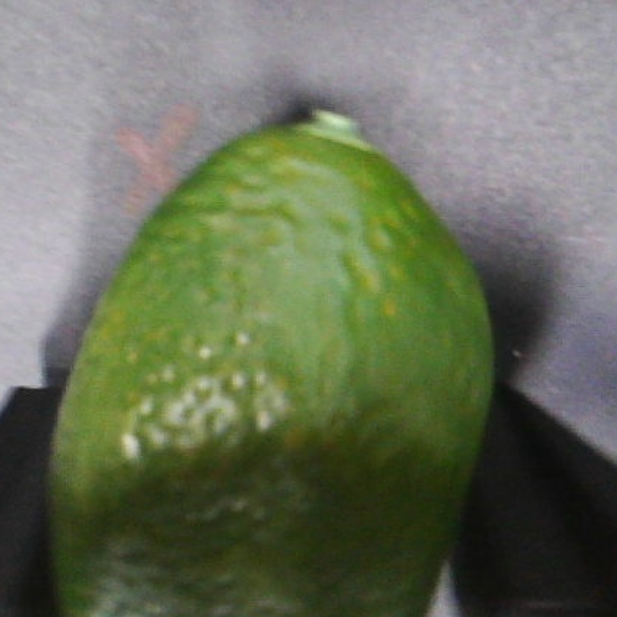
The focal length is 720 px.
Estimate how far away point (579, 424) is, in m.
0.121
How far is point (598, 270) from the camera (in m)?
0.111
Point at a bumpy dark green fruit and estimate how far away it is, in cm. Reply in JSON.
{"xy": [276, 406], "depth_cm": 7.4}
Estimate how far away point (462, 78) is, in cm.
10.3
